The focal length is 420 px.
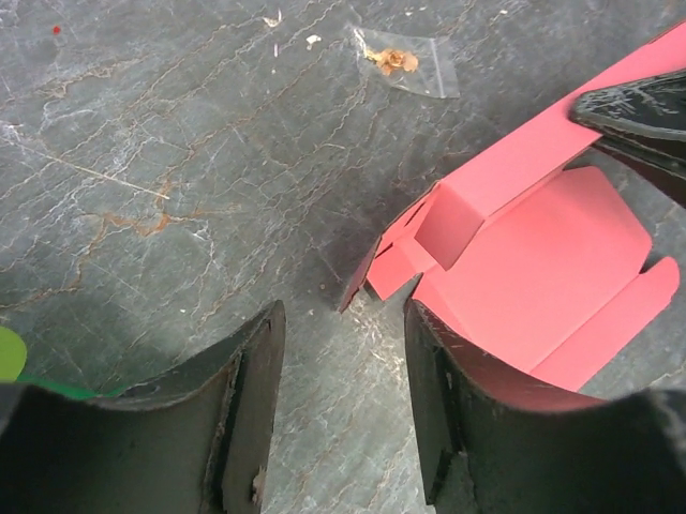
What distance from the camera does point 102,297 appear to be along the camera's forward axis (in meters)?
0.198

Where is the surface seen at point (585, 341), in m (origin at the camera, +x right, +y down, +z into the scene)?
(0.137, 0.048, 0.242)

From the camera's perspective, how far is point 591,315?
0.811 ft

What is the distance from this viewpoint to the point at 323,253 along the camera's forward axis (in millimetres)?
224

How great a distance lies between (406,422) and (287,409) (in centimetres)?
6.3

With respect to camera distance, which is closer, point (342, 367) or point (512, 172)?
point (512, 172)

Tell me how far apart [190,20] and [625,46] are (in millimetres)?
287

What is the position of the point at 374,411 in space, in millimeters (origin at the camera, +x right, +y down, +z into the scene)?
(13, 80, 217)

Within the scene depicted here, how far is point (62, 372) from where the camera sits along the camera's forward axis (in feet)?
0.623

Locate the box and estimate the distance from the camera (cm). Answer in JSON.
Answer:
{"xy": [536, 257], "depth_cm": 24.8}

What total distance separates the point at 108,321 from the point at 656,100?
0.826 feet

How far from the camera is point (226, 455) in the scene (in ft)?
0.276

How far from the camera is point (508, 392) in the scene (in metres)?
0.069

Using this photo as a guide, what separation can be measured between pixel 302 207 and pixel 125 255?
9.0 centimetres

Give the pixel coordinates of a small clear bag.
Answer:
(405, 61)

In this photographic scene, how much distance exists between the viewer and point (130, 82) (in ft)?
0.706

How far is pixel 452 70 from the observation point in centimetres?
25.5

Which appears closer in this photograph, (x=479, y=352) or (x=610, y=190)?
(x=479, y=352)
